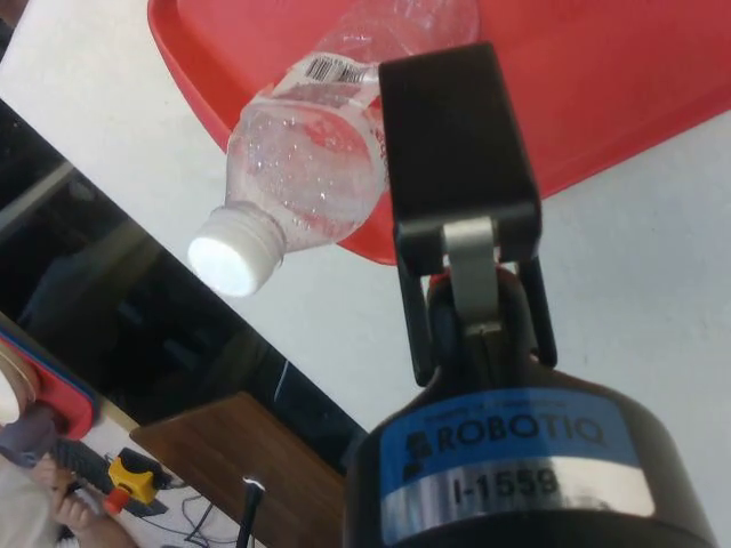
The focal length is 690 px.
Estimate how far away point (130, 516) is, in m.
1.568
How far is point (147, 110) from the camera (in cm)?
55.6
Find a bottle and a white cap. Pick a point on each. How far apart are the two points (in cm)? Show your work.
Bottle: at (305, 171), depth ≈ 27.3 cm
White cap: at (237, 250), depth ≈ 25.5 cm
Gap in the image plane ≈ 4.0 cm
Depth gap = 27.3 - 25.5 = 1.8 cm
Distance = √(gap in the image plane² + depth gap²) = √(4.0² + 1.8²) = 4.4 cm
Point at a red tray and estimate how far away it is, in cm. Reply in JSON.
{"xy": [608, 77], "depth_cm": 38.3}
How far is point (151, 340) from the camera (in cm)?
193.0
